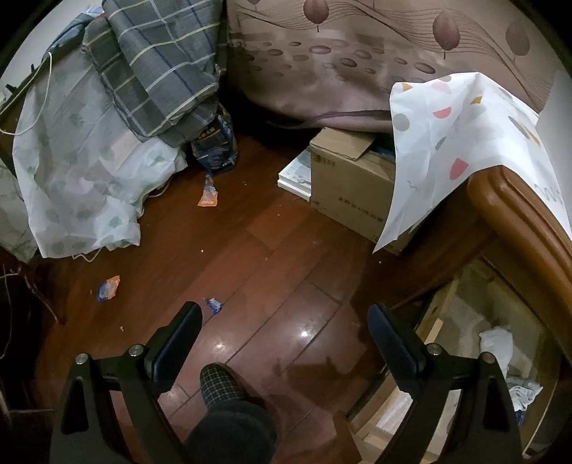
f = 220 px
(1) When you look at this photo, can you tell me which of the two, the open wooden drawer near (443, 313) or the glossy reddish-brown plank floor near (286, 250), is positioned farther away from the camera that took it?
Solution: glossy reddish-brown plank floor
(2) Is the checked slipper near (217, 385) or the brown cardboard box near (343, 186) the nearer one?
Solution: checked slipper
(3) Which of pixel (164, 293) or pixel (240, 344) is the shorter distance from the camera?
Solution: pixel (240, 344)
